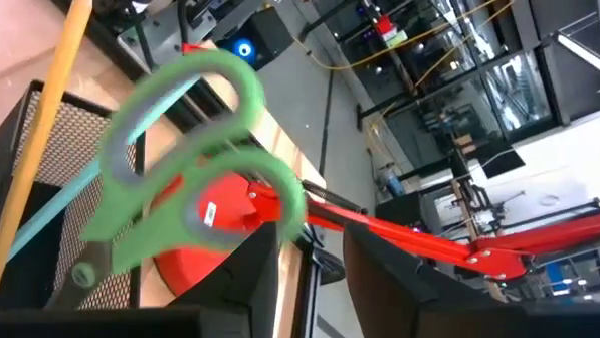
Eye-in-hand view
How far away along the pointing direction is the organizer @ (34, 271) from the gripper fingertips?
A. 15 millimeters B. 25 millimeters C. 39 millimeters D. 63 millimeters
D
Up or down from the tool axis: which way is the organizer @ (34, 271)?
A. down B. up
A
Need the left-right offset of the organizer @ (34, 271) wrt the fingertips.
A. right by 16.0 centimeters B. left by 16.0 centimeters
B
